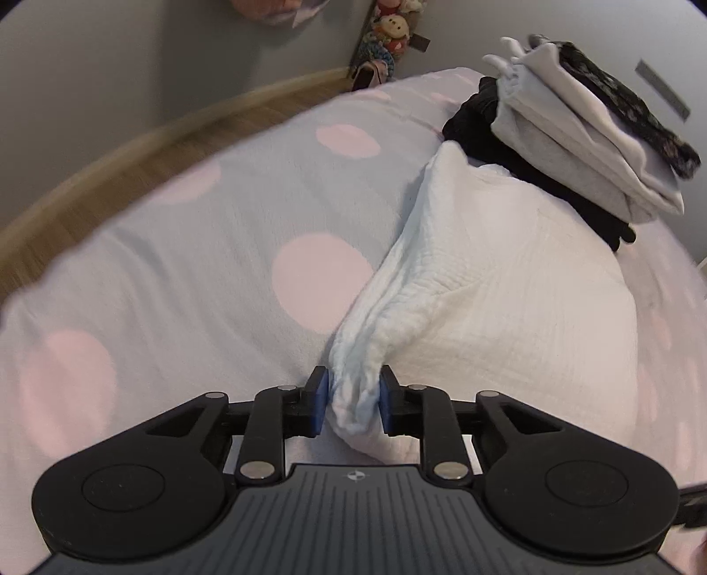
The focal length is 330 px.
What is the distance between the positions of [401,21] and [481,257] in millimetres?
1832

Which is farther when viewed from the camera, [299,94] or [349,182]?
[299,94]

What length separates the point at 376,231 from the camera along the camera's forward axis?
0.820 feet

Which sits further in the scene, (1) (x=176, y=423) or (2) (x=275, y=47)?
(2) (x=275, y=47)

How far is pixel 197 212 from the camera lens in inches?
8.23

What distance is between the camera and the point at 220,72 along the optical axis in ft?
2.988

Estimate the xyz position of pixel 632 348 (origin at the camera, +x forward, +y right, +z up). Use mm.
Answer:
(204, 237, -45)

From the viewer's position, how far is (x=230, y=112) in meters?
1.112

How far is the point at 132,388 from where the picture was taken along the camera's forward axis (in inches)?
5.26

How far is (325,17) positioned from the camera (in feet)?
3.613

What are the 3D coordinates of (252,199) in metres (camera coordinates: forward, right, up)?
(0.231, -0.077, 0.072)

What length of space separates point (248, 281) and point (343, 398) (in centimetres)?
9.9

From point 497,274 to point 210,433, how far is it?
194mm

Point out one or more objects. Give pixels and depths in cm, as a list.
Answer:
- spotted bedspread (185, 247): 19.1 cm

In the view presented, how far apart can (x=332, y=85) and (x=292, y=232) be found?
1676mm

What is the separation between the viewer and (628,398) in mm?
173

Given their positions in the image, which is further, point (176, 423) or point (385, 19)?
point (385, 19)

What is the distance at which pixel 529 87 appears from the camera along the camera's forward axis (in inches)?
9.86
